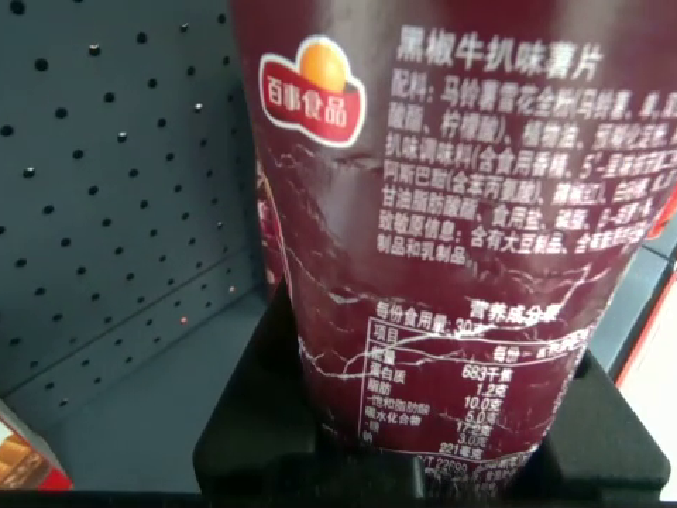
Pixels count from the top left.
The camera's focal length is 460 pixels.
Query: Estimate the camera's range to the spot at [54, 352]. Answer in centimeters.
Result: 29.6 centimeters or so.
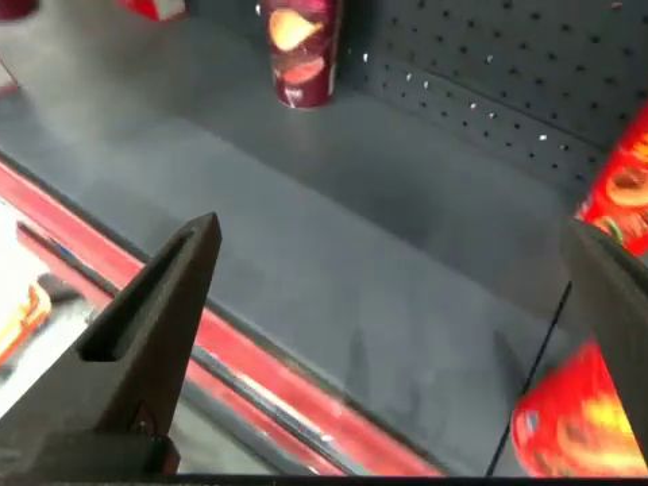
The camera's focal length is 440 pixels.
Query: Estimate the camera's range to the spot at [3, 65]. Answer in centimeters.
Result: 47.1 centimeters or so.
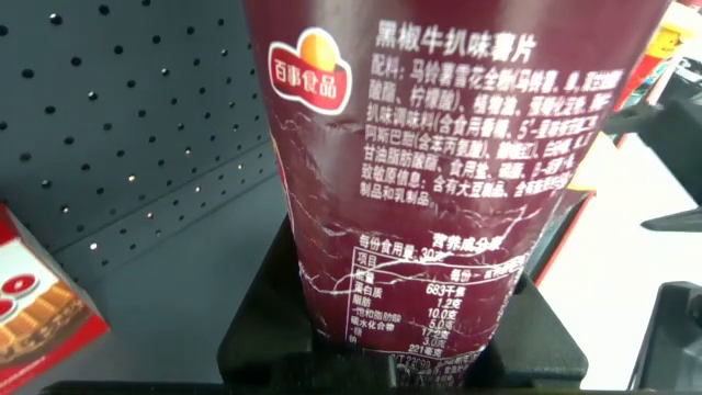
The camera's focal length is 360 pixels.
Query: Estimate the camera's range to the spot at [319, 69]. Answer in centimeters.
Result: 4.7 centimeters or so.
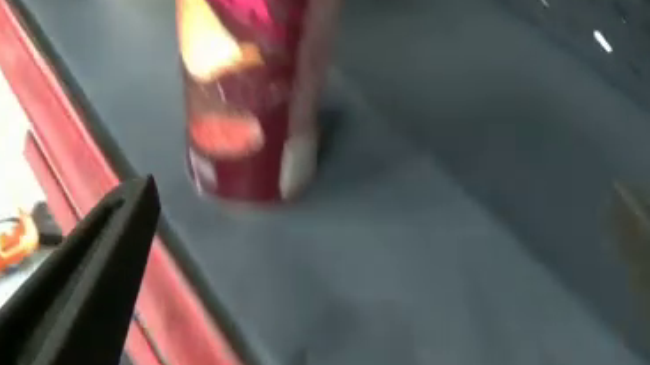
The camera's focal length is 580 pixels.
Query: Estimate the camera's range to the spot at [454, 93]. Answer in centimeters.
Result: 37.6 centimeters or so.
